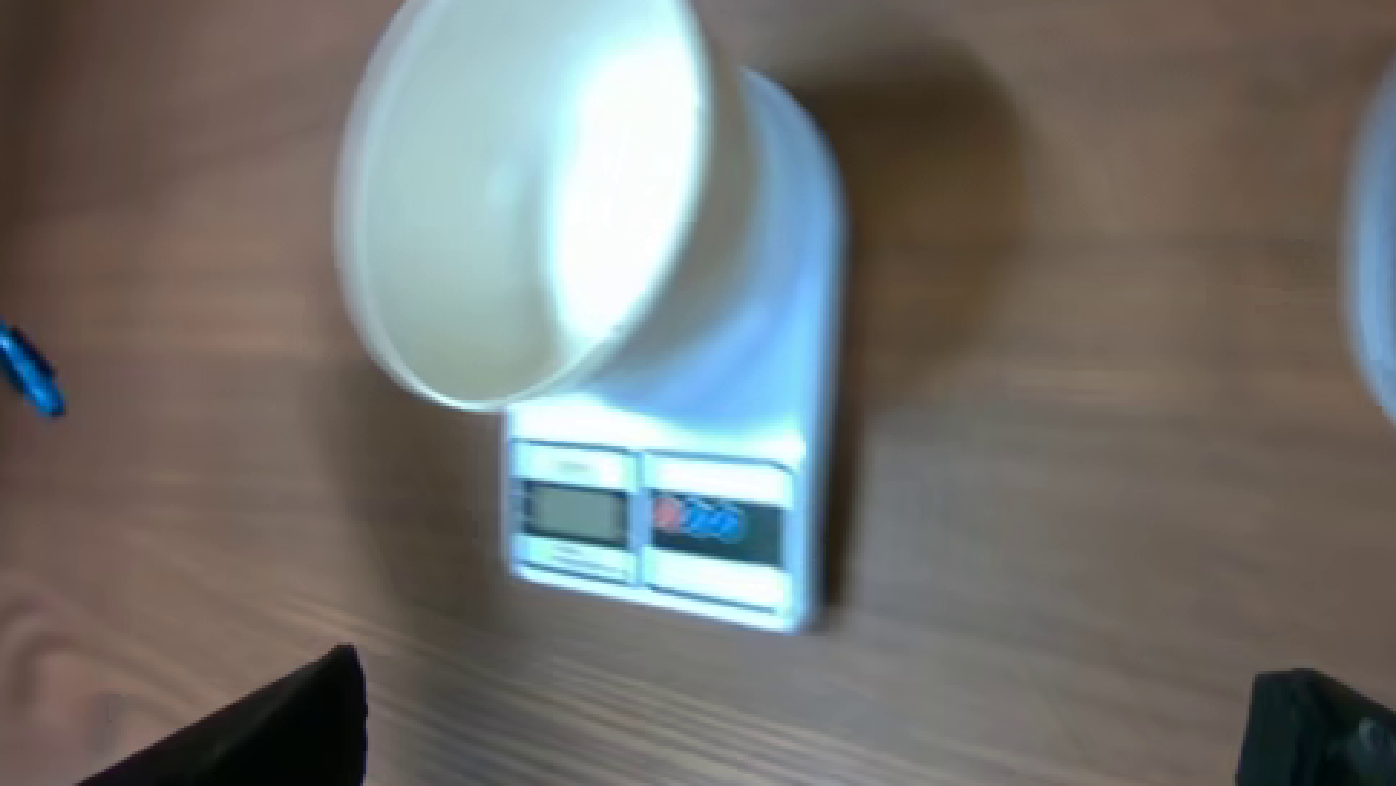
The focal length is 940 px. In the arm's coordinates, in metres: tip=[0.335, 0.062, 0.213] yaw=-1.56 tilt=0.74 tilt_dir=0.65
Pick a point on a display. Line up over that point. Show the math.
Display: pixel (577, 513)
Where the gripper would land: (1169, 571)
Offset right in the picture: about -0.233 m
Offset up in the picture: about 0.016 m
Picture right, in the arm's axes = (cos(yaw), sin(yaw)) = (cos(-1.56), sin(-1.56)) = (0.011, -1.000)
Picture up, in the arm's axes = (-sin(yaw), cos(yaw)) = (1.000, 0.011)
Move = offset right * picture right + offset up * picture up = -0.233 * (0.011, -1.000) + 0.016 * (1.000, 0.011) = (0.013, 0.233) m
Goal = tip + move = (0.335, 0.062) + (0.013, 0.233) = (0.348, 0.295) m
Length of the move = sqrt(0.013^2 + 0.233^2) = 0.233 m
Lined up already (within 0.02 m)? 0.233 >= 0.02, so no
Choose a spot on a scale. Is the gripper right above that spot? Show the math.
Scale: pixel (666, 462)
Where the gripper would land: (1169, 571)
Offset right in the picture: about -0.183 m
Offset up in the picture: about 0.037 m
Picture right, in the arm's axes = (cos(yaw), sin(yaw)) = (cos(-1.56), sin(-1.56)) = (0.011, -1.000)
Picture up, in the arm's axes = (-sin(yaw), cos(yaw)) = (1.000, 0.011)
Move = offset right * picture right + offset up * picture up = -0.183 * (0.011, -1.000) + 0.037 * (1.000, 0.011) = (0.035, 0.183) m
Goal = tip + move = (0.335, 0.062) + (0.035, 0.183) = (0.370, 0.245) m
Length of the move = sqrt(0.035^2 + 0.183^2) = 0.186 m
Lined up (within 0.02 m)? 0.186 >= 0.02, so no
